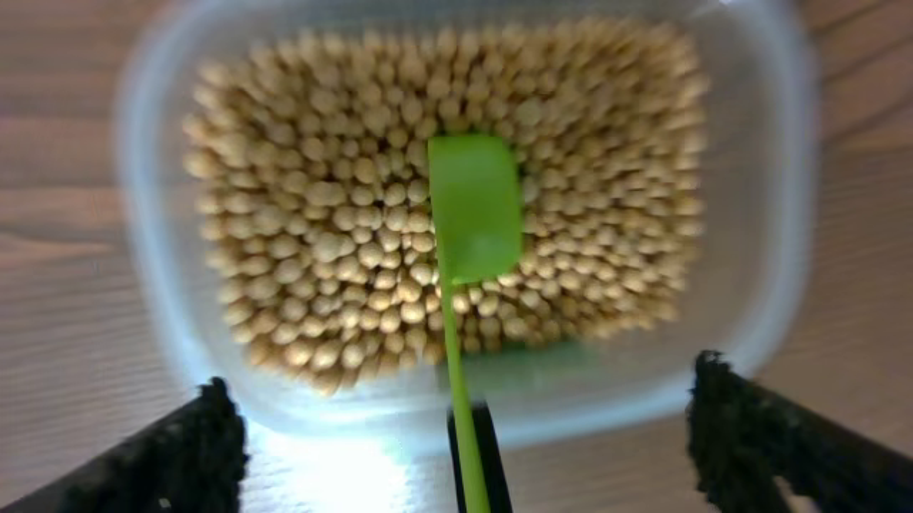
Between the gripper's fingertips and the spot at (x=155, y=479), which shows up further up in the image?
The gripper's fingertips

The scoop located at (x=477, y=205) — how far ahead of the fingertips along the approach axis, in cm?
5.0 centimetres

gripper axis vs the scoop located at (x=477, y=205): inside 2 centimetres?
No

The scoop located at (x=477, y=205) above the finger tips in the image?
Yes

